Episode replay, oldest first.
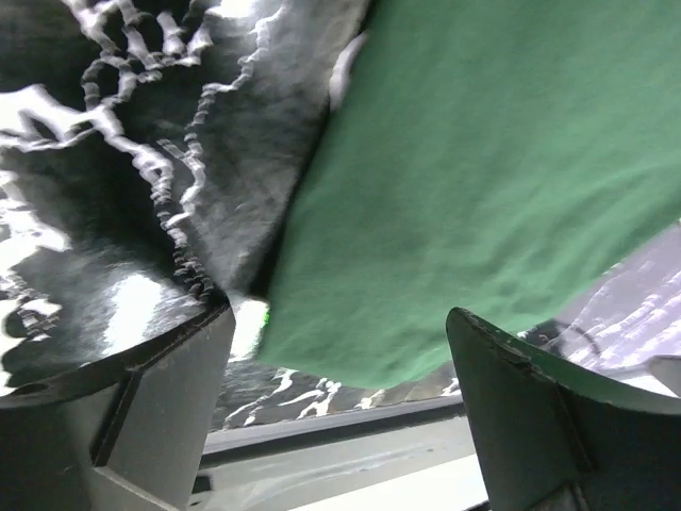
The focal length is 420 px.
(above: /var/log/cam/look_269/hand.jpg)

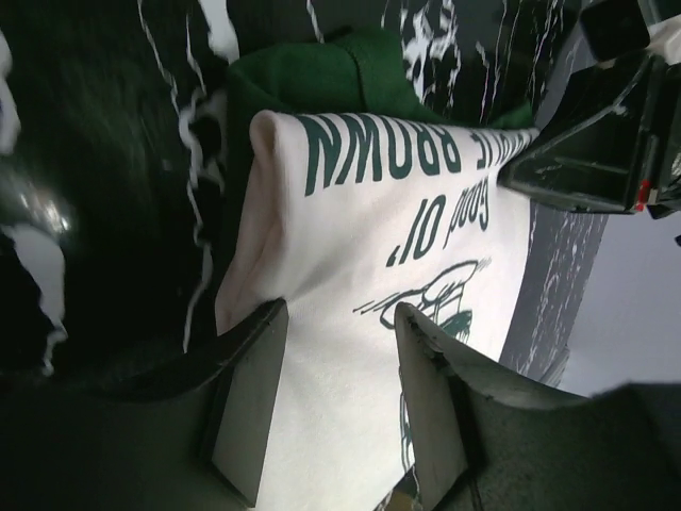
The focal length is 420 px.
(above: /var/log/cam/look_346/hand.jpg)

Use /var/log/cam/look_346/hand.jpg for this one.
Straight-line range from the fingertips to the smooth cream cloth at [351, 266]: 1.9 centimeters.
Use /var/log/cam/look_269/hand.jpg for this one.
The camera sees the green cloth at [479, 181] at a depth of 14.9 centimeters.
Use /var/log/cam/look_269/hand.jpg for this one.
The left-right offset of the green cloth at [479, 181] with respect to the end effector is 5.1 centimeters right.
